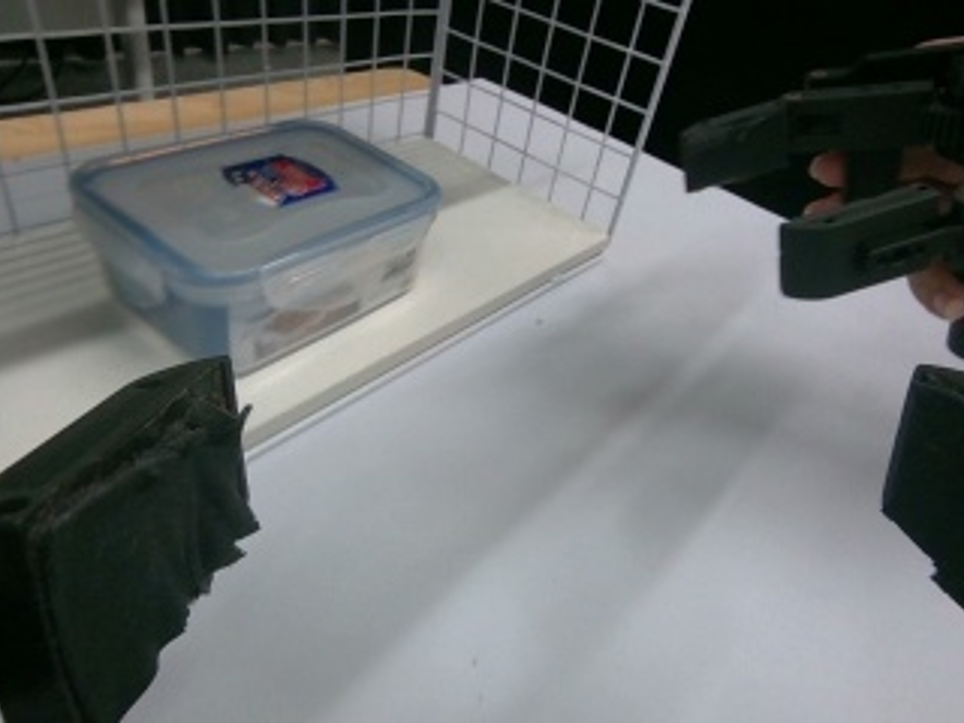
Prompt: To pick up the box, how wide is it across in inches? Leave out the unit.
Response: 4.9

Prompt: depth of the box
Measure in inches. Leave out the unit.
Response: 9.1

Prompt: Estimate the real-world distance between the small coloured label seen at (284, 179) and the box seen at (257, 230). Measure in inches. Leave out the unit.
Response: 1.6

Prompt: Estimate depth: the small coloured label. Measure in inches. Leave out the unit.
Response: 10.3

